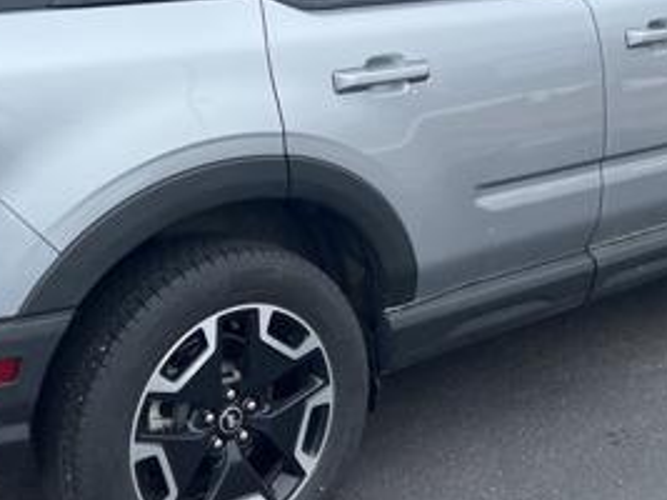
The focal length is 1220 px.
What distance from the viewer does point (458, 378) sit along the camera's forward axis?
3.99 metres

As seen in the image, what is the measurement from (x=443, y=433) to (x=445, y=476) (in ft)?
0.81

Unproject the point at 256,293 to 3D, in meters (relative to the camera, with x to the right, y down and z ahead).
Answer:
(-0.17, 0.10, 2.74)

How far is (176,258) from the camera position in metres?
2.69

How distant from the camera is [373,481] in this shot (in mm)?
3395

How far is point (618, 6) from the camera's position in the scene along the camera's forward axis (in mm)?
3378

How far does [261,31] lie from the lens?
2.69 meters

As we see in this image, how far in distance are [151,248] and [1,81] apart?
55cm

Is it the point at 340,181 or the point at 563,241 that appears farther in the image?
the point at 563,241

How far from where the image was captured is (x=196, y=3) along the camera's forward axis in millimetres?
2611

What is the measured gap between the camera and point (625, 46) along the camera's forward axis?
3.38 metres

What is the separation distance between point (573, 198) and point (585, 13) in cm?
51

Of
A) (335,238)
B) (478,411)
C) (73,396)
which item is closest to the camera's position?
(73,396)

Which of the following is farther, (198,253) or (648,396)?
(648,396)

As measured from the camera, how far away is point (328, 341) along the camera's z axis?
115 inches

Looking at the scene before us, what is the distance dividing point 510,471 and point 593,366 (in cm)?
75

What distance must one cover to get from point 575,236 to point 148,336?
1394 millimetres

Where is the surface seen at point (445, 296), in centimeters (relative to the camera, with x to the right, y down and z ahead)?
(29, 12, 321)

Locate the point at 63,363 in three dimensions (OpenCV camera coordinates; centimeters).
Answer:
(-57, 24, 261)

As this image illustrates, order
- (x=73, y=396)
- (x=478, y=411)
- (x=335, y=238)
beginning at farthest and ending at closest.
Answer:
(x=478, y=411) > (x=335, y=238) > (x=73, y=396)

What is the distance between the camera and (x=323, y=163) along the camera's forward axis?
9.11 ft

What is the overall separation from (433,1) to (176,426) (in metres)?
1.21

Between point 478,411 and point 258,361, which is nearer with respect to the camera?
point 258,361
